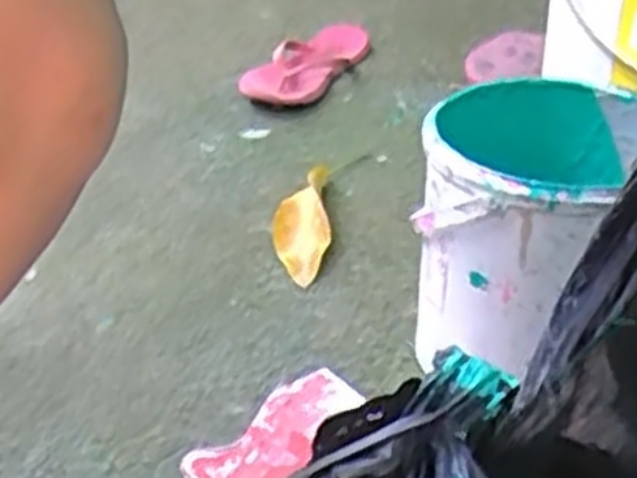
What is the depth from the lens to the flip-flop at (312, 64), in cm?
126.4
